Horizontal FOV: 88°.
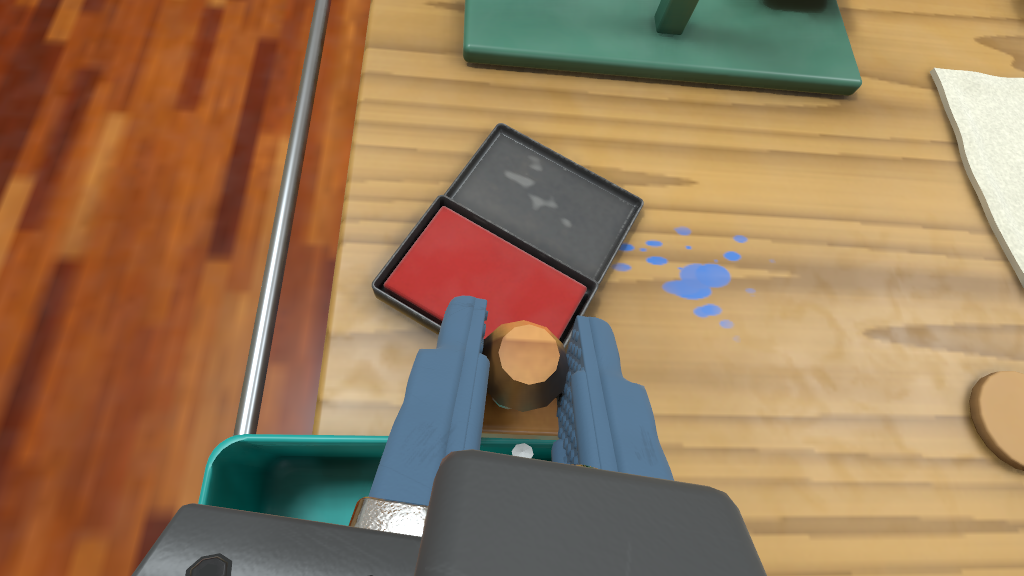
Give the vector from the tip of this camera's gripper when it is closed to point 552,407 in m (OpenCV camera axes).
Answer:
(0.010, 0.023, 0.024)

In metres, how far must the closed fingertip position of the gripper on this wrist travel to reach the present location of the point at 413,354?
0.15

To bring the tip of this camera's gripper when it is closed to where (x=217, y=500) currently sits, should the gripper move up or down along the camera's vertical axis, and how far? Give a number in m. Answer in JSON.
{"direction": "down", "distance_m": 0.065}

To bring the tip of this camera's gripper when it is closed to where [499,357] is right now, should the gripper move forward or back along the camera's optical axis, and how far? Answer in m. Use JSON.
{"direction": "back", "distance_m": 0.021}

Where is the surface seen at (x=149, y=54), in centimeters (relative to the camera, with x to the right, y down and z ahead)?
(-82.5, -53.1, 121.5)

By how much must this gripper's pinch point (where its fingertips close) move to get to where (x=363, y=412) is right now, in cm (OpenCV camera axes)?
(-8.2, 4.9, 12.6)

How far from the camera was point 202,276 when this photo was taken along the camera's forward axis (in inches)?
40.79

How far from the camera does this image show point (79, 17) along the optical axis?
4.038 ft

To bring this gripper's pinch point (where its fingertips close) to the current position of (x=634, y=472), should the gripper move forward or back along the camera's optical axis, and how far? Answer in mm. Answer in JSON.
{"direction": "back", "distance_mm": 59}

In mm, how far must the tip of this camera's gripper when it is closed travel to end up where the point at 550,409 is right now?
35

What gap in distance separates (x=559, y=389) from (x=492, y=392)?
0.02m

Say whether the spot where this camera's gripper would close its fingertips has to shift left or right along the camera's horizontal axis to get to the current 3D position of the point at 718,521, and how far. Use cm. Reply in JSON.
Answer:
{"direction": "right", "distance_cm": 1.7}

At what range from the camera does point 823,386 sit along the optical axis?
0.32m

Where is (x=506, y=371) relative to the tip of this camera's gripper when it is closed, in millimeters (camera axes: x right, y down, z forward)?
(-5, 4, -22)

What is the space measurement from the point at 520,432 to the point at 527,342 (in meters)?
0.05

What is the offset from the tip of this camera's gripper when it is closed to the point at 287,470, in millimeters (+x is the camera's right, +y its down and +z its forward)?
(-115, 73, 108)

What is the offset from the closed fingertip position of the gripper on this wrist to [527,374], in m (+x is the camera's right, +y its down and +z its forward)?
(0.001, 0.005, -0.021)

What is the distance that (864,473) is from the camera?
0.992 feet

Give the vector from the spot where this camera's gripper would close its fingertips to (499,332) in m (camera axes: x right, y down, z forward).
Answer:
(-0.007, -0.005, -0.012)
